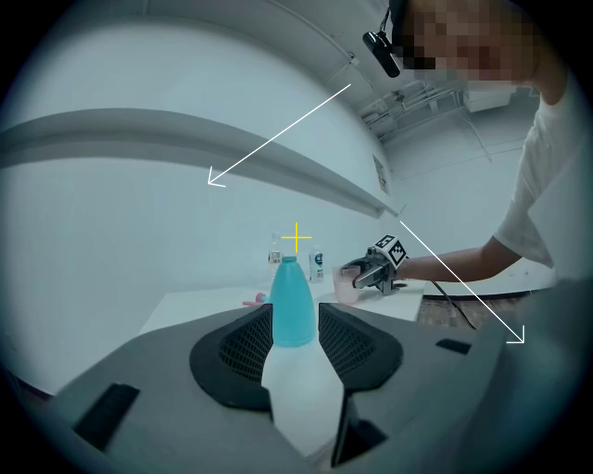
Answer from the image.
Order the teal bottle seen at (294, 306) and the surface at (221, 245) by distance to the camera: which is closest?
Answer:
From the camera's viewpoint, the closer of the teal bottle seen at (294, 306) and the surface at (221, 245) is the teal bottle seen at (294, 306).
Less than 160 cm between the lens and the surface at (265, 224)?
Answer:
yes
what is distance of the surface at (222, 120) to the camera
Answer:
The estimated depth of the surface at (222, 120) from the camera is 47.1 cm.
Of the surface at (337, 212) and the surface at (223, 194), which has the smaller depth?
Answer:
Between the surface at (337, 212) and the surface at (223, 194), the lens is nearest to the surface at (223, 194).
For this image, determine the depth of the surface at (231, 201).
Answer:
The camera is separated from the surface at (231, 201) by 62.7 cm.
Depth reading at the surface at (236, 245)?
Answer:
The surface at (236, 245) is at a depth of 62.2 cm.
